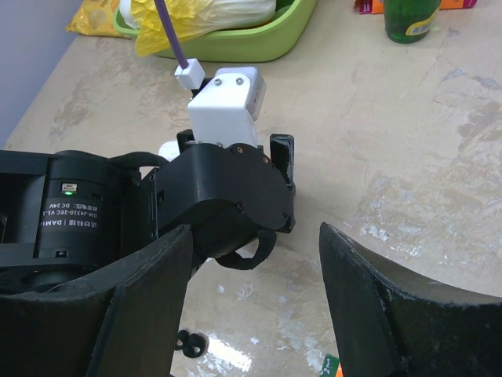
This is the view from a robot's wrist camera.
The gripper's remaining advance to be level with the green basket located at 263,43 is 36.1 centimetres.
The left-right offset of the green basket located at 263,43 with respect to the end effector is 1.0 centimetres to the right.
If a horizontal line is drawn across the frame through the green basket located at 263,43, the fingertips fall below it.
